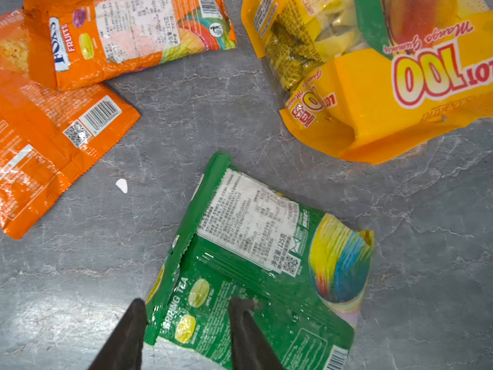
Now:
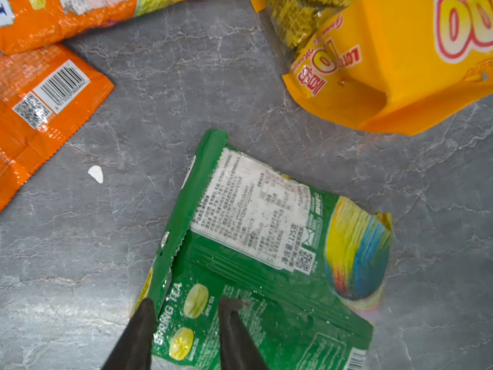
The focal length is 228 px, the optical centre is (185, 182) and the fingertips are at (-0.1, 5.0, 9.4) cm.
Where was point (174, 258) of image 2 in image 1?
[182, 256]
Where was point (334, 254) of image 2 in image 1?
[317, 261]
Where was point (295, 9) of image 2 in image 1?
[286, 61]
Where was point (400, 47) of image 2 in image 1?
[364, 96]
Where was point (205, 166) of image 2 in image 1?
[211, 183]
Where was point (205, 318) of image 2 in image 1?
[205, 308]
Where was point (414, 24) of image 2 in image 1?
[375, 79]
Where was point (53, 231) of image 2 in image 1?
[84, 230]
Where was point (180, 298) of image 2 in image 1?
[185, 290]
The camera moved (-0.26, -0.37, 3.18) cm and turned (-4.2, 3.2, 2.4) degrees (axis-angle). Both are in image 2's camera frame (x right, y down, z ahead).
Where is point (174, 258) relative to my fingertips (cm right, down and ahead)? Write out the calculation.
In image 1: (182, 256)
Lens distortion: small
Corrected for the turn = (182, 256) rotated by (4.2, -3.2, -2.4) degrees = (172, 238)
Parallax in y = 238 − 258 = -20 px
Pixels from centre = 238 − 182 = 56 px
Depth = (focal length × move down − pixels from centre × move ahead) / parallax = (228 × (-0.37) − 56 × 3.18) / (-20) = (-84.36 − 178.08) / (-20) = -262.44 / (-20) = 13.1 cm
Right of the camera ≈ -0.6 cm
Down from the camera ≈ 4.1 cm
Offset = (right, down, depth) − fingertips = (-0.6, 4.1, 13.1) − (-0.1, 5.0, 9.4) = (-0.5, -0.9, 3.7) cm
Is that point where the fingertips would close? no
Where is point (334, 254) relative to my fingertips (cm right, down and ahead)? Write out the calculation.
In image 1: (317, 261)
Lens distortion: small
Corrected for the turn = (317, 261) rotated by (4.2, -3.2, -2.4) degrees = (301, 236)
Parallax in x = 301 − 334 = -33 px
Pixels from centre = 301 − 185 = 116 px
Depth = (focal length × move right − pixels from centre × move ahead) / parallax = (228 × (-0.26) − 116 × 3.18) / (-33) = (-59.28 − 368.88) / (-33) = -428.16 / (-33) = 13.0 cm
Right of the camera ≈ 8.5 cm
Down from the camera ≈ 3.9 cm
Offset = (right, down, depth) − fingertips = (8.5, 3.9, 13.0) − (-0.1, 5.0, 9.4) = (8.6, -1.1, 3.6) cm
Is that point where the fingertips would close? no
